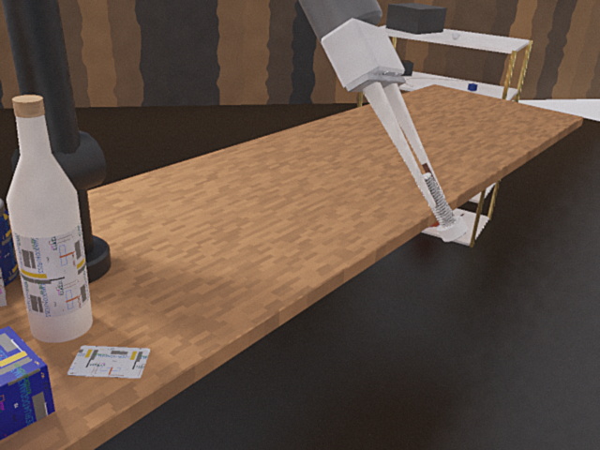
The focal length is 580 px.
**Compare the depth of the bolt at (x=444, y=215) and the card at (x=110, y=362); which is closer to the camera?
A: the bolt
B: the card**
A: the bolt

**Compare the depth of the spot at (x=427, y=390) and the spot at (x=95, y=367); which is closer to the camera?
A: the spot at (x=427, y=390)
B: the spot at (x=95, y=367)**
B: the spot at (x=95, y=367)

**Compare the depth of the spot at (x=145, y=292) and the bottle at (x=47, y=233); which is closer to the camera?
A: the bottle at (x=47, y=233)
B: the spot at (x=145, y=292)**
A: the bottle at (x=47, y=233)

